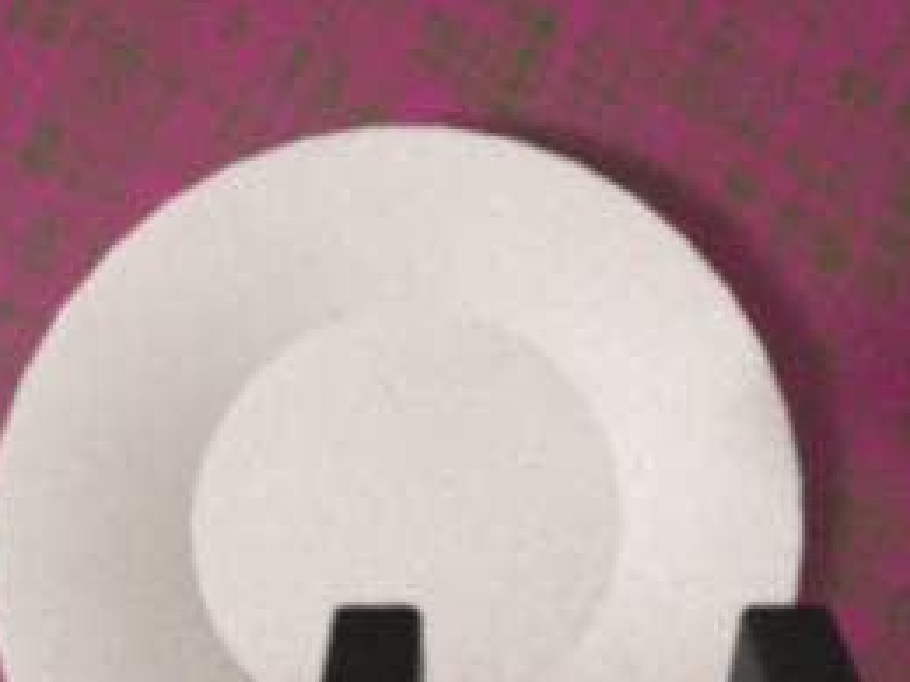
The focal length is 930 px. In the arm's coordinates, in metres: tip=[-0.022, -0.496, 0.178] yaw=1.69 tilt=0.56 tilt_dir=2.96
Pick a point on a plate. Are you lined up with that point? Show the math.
Plate: at (390, 452)
Spot straight below the gripper: (441, 504)
Gap right in the image ~ -0.011 m
Gap up in the image ~ 0.011 m
Image right, in the arm's axes = (cos(yaw), sin(yaw)) = (cos(1.69), sin(1.69)) = (-0.119, 0.993)
Image up, in the arm's axes = (-sin(yaw), cos(yaw)) = (-0.993, -0.119)
Move = gap right * image right + gap up * image up = -0.011 * (-0.119, 0.993) + 0.011 * (-0.993, -0.119) = (-0.010, -0.012) m
Goal = tip + move = (-0.022, -0.496) + (-0.010, -0.012) = (-0.032, -0.508) m
Distance to move = sqrt((-0.010)**2 + (-0.012)**2) = 0.016 m
Lined up (within 0.02 m)? 0.016 < 0.02, so yes
